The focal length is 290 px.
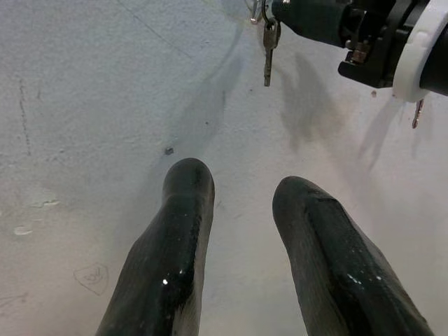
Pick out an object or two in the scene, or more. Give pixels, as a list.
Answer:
- key (267, 53)

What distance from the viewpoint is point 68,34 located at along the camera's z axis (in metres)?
0.198

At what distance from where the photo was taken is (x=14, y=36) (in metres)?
0.188

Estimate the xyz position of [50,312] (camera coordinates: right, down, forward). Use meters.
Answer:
(-0.174, 0.142, 0.279)

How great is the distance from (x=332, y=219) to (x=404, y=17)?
133 millimetres

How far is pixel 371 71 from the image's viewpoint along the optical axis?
0.539 ft

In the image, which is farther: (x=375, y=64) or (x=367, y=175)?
(x=367, y=175)

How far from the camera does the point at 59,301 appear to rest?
27.8 cm

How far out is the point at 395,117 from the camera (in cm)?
36.1

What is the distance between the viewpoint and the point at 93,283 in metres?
0.285

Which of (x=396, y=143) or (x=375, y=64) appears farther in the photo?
(x=396, y=143)

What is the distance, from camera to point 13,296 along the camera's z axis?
25.9 centimetres

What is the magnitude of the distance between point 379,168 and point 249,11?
0.898 ft

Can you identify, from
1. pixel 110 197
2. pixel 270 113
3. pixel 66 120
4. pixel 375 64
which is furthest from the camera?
pixel 270 113

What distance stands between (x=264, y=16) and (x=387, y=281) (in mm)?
231

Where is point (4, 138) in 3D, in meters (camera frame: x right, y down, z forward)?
(-0.164, -0.023, 0.208)

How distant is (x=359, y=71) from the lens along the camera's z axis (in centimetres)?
17.0

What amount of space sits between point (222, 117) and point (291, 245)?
0.199 m
